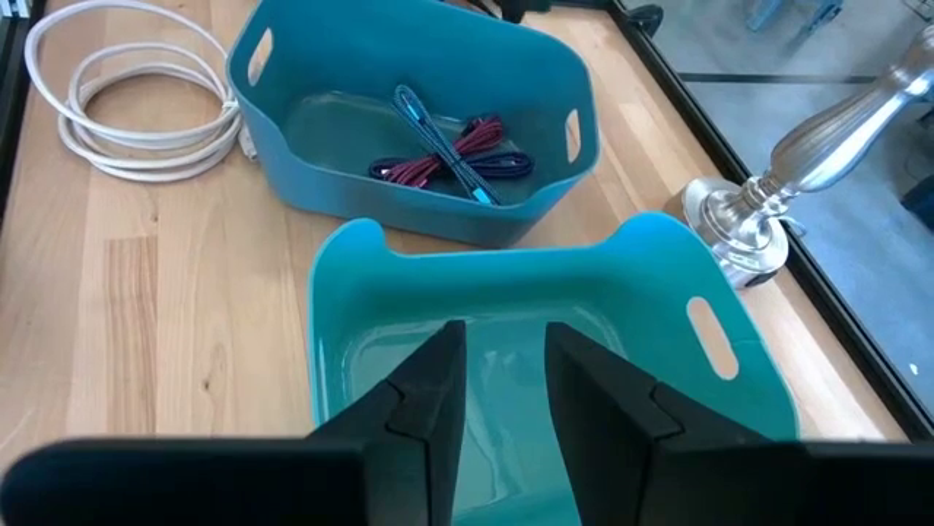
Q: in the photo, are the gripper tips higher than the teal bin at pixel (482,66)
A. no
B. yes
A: A.
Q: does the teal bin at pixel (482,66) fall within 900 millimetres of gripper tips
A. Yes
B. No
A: A.
